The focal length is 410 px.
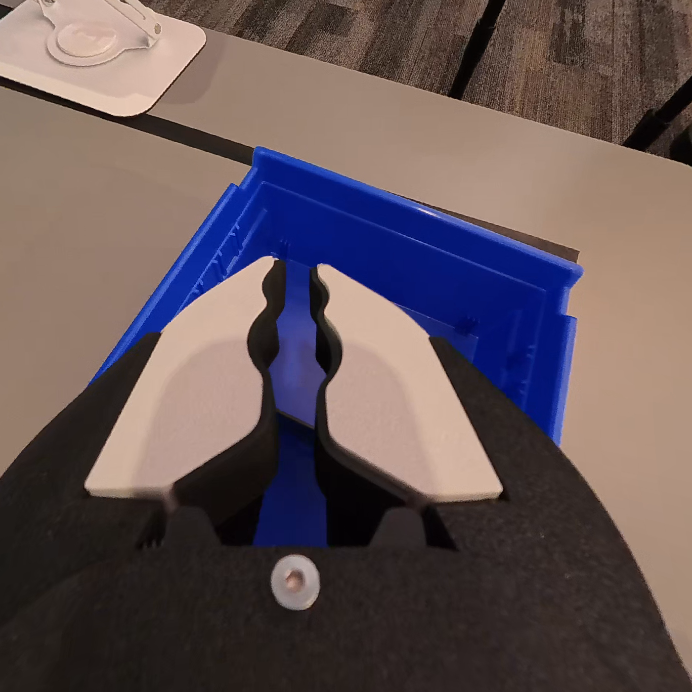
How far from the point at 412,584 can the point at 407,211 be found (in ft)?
0.757

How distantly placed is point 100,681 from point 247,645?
1.5 cm

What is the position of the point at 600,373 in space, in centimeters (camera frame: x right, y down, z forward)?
(19.3, 1.6, 34.8)

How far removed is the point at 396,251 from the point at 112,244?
0.237 meters

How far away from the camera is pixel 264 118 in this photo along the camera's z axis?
0.390 m

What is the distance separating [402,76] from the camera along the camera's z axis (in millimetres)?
1484

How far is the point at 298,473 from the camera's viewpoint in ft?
0.928

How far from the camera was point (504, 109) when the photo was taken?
148.4 cm

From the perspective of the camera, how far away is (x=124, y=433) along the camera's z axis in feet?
0.224

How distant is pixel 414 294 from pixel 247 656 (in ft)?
0.946

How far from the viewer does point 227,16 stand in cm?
149.2

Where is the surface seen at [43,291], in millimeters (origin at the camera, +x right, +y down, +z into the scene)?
(-242, -46, 295)

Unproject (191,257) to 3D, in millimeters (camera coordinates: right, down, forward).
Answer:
(-88, -52, 216)

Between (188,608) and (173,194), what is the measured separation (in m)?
0.369

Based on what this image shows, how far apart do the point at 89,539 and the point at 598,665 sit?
0.062 meters

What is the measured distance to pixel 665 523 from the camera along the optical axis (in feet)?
1.035

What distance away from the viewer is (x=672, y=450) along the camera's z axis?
33.4cm

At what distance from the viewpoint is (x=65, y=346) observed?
28.4 centimetres
